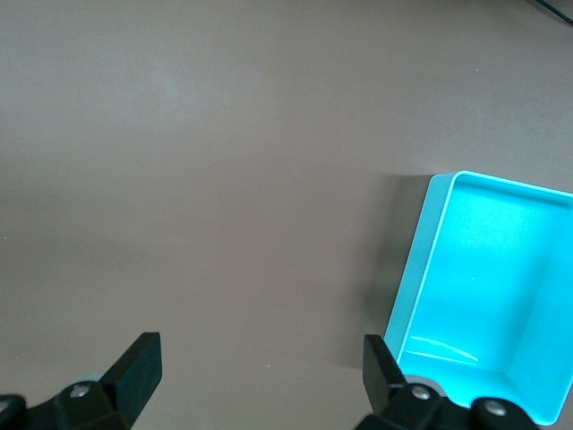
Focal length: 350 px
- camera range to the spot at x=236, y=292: 58.1 cm
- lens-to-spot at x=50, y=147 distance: 55.0 cm
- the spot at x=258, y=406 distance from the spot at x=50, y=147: 56.2 cm
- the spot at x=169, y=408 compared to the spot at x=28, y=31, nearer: the spot at x=28, y=31
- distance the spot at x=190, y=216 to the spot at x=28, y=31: 36.7 cm
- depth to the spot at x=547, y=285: 54.6 cm
